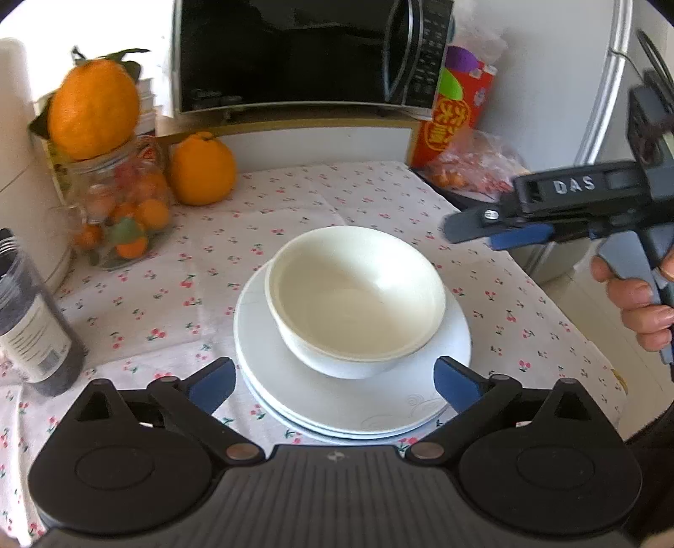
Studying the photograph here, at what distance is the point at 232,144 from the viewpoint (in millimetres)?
446

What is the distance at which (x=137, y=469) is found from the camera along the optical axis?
0.047 metres

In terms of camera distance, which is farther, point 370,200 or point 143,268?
point 370,200

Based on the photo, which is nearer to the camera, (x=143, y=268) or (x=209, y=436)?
(x=209, y=436)

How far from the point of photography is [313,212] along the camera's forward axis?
402 mm

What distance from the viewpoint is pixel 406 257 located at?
0.227m

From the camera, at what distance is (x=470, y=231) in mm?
155

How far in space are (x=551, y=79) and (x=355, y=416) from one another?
90.9 cm

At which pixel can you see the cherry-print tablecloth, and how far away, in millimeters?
(379, 198), 461 millimeters

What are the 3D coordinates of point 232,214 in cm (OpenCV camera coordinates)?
(-12.9, -9.1, 37.6)

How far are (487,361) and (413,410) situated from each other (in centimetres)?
11.9

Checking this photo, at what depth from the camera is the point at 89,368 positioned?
200mm

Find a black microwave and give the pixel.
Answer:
[295, 55]

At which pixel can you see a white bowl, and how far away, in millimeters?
[356, 299], 235 millimeters

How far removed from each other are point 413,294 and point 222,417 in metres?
0.161

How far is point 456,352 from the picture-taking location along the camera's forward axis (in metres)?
0.215

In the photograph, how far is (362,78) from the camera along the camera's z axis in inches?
16.48

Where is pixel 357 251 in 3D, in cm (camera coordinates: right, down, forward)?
(1.7, -2.7, 23.7)

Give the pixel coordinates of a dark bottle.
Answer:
[34,321]

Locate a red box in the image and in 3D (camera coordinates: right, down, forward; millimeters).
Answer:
(455, 110), at (315, -462, 684)

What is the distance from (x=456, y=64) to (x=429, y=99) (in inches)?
4.57

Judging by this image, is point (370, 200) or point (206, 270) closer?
point (206, 270)
